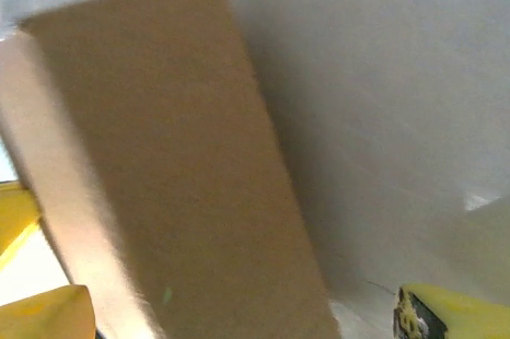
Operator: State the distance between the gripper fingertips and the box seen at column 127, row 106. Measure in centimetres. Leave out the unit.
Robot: 4.9
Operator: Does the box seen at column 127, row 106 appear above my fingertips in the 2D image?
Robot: yes
